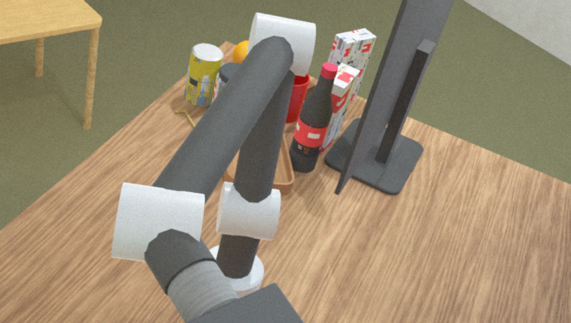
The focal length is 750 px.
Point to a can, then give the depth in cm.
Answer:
(202,74), 153.8 cm

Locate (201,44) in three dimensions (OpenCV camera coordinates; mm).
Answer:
(-175, -243, 1555)

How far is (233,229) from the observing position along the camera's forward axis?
43.39 inches

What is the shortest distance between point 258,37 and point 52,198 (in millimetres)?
499

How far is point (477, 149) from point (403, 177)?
10.59 inches

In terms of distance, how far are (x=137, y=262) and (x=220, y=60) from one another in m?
0.509

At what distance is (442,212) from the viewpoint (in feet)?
4.911

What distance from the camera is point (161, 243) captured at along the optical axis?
73.2cm

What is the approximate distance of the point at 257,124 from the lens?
3.504 ft

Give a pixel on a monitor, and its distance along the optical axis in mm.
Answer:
(391, 103), 1436 mm

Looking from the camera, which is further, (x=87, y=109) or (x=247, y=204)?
(x=87, y=109)

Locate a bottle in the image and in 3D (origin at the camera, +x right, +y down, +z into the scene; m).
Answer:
(313, 122), at (0.053, -0.074, 1.420)

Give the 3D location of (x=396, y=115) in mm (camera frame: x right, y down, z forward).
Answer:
(222, -92, 1497)

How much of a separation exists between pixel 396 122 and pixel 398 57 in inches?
10.79

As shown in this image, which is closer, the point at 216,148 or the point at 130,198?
the point at 130,198

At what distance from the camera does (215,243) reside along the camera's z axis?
1280mm

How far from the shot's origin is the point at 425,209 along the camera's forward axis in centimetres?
149.1

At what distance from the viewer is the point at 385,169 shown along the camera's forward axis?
5.089ft

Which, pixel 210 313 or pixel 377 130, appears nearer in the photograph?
pixel 210 313

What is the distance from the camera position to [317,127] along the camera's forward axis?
142.6 centimetres
